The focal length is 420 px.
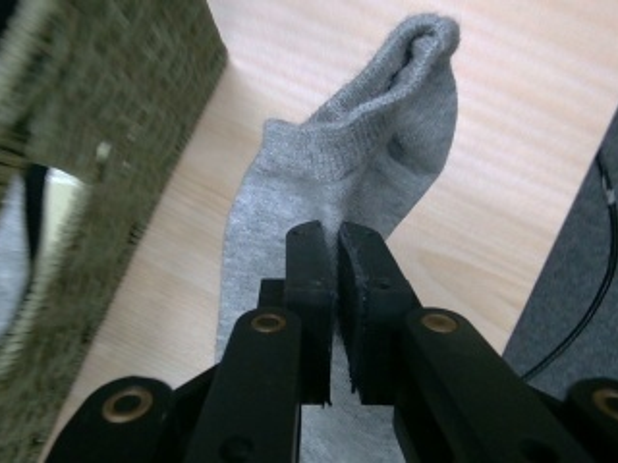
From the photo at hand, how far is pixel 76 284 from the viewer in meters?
0.172

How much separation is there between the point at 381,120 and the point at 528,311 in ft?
3.003

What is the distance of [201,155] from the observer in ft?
0.723

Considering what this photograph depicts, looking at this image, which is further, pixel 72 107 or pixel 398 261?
pixel 398 261

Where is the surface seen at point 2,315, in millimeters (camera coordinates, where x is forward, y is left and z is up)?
(178, 134, -37)

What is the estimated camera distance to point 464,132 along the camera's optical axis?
0.714 ft

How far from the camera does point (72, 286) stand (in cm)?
16.9

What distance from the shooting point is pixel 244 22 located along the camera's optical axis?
0.222m

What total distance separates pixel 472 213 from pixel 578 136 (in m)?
0.066

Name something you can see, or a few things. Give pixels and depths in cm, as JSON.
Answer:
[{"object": "flat grey cotton sock", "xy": [338, 174], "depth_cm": 11.1}]

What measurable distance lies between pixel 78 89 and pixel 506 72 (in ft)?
0.653

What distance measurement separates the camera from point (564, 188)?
21.6 centimetres

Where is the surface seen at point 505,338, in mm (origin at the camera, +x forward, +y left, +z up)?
(215, -99, -54)

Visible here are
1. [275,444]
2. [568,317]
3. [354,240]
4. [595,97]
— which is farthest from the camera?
[568,317]

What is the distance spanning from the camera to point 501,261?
21.6 centimetres

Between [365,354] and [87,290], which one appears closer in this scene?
[365,354]

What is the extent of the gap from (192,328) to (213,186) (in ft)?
0.250

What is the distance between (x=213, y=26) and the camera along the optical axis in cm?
18.8
